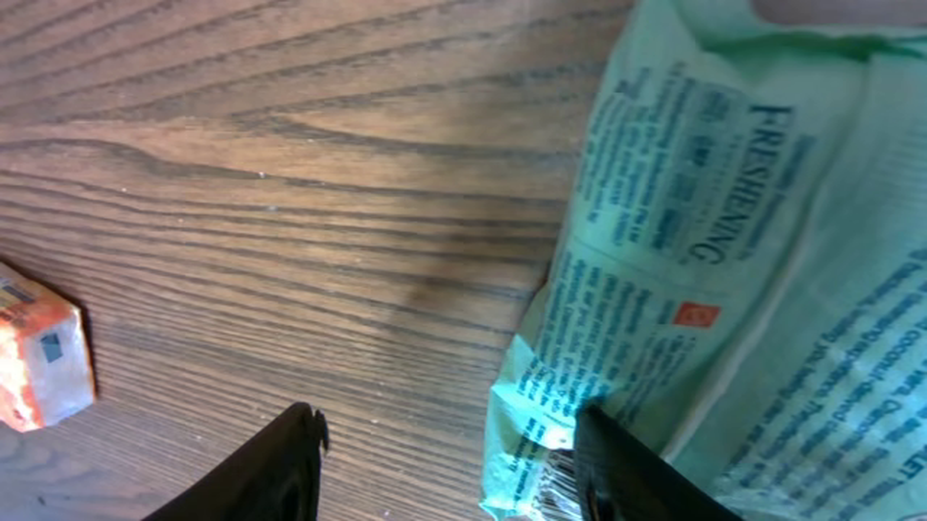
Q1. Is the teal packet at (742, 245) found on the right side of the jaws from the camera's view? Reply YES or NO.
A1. YES

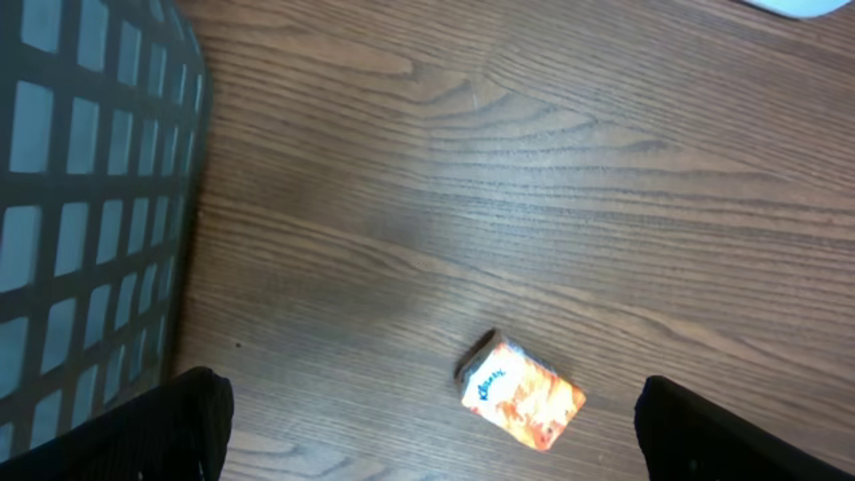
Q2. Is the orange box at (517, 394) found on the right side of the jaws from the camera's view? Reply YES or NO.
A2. YES

